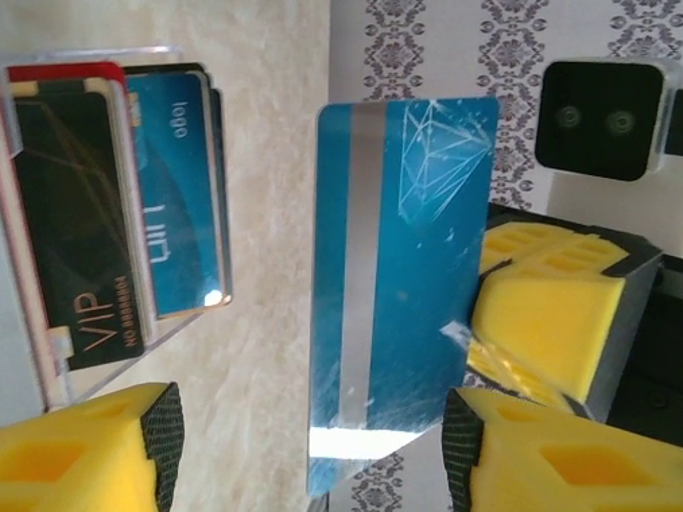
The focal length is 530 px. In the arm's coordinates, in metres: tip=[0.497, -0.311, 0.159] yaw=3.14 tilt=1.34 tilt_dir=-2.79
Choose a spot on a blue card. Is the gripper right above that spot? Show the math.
Blue card: pixel (406, 279)
Where the gripper would land: left of the picture
Gap right in the picture ≈ 0.028 m
Gap up in the picture ≈ 0.019 m
Picture right, in the arm's axes = (cos(yaw), sin(yaw)) = (cos(3.14), sin(3.14)) = (-1.000, 0.002)
Picture up, in the arm's axes = (-sin(yaw), cos(yaw)) = (-0.002, -1.000)
Move = gap right × picture right + gap up × picture up = 0.028 × (-1.000, 0.002) + 0.019 × (-0.002, -1.000) = (-0.028, -0.019) m
Target = tip + move = (0.497, -0.311) + (-0.028, -0.019) = (0.469, -0.330) m
Length of the move = √((-0.028)² + (-0.019)²) = 0.034 m
Lined up (within 0.02 m)? 0.034 ≥ 0.02, so no
